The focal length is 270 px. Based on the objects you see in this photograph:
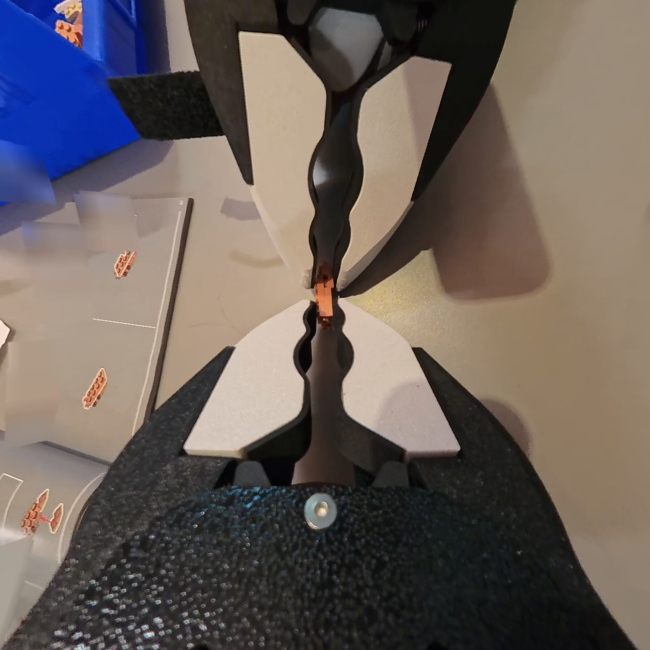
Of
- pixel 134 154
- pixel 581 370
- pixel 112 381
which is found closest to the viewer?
pixel 581 370

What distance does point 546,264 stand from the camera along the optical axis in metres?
0.127

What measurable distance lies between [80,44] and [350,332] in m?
0.354

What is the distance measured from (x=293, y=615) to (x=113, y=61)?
0.273 metres

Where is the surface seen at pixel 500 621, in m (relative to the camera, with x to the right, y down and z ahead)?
(0.024, 0.041, 0.038)

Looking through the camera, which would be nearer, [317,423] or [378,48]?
[378,48]

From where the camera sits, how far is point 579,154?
0.425ft

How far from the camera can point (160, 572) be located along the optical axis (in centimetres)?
4.2

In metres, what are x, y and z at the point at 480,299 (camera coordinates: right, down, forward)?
(0.076, -0.012, 0.133)

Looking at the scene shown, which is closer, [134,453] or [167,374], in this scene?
[134,453]

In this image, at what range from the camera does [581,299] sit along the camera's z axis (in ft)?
0.399

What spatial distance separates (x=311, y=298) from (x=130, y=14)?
238 millimetres

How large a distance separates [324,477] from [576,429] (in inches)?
4.58

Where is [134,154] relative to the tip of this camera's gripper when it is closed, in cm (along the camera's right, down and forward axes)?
(-15.0, -12.4, 7.3)

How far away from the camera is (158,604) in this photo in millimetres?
39

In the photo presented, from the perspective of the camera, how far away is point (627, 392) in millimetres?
113

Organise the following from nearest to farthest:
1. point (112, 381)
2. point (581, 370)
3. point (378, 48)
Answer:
point (378, 48)
point (581, 370)
point (112, 381)

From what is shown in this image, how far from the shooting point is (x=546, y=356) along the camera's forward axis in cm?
12.3

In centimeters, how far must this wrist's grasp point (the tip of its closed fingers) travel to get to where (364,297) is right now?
2.4

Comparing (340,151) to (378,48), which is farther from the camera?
(340,151)

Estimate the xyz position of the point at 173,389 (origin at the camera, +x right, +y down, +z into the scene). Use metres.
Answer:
(-0.098, 0.042, 0.176)

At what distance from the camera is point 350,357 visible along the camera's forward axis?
9.5 cm

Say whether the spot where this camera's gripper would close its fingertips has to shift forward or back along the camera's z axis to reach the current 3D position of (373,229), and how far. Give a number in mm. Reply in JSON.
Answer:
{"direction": "back", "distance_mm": 27}

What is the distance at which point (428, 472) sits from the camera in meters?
0.059

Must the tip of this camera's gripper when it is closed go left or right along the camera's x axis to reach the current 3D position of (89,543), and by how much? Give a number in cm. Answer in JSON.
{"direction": "left", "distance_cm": 4.1}

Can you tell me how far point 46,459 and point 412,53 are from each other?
27.4 cm

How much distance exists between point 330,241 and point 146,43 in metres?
0.252
